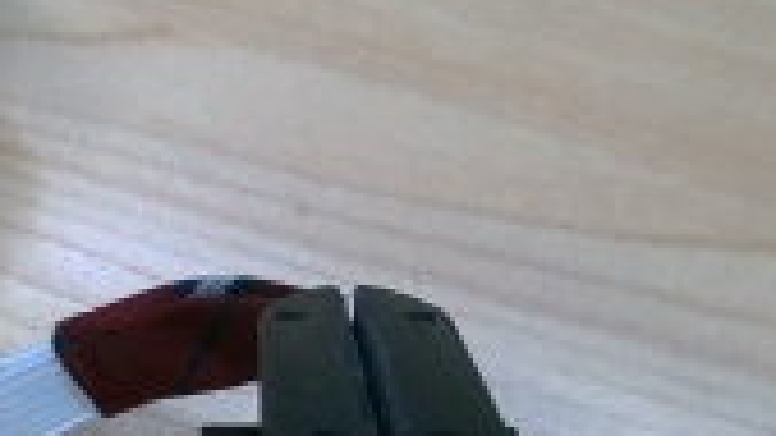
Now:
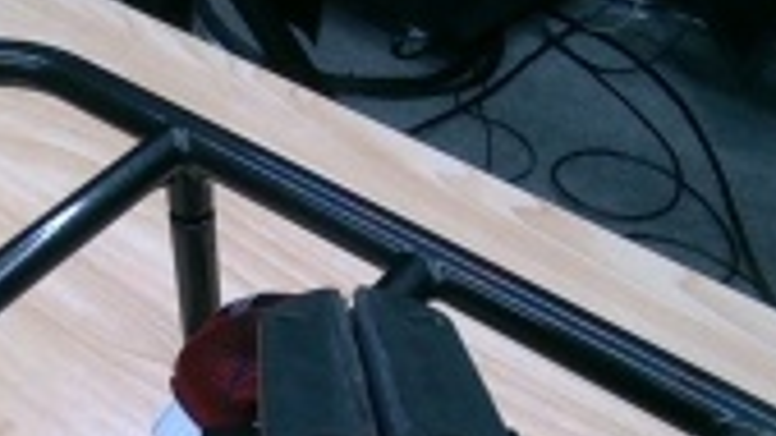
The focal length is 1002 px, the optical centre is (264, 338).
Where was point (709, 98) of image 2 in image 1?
out of view
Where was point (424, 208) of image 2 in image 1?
out of view
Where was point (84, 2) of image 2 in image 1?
out of view
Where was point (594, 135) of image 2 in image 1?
out of view
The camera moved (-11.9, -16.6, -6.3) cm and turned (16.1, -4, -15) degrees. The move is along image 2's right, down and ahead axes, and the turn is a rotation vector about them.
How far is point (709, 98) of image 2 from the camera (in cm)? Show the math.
Match in image 1: out of view, so can't triangulate
Depth by eye ≈ 162.6 cm
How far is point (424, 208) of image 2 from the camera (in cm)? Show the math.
Match in image 1: out of view, so can't triangulate
Depth by eye ≈ 43.7 cm
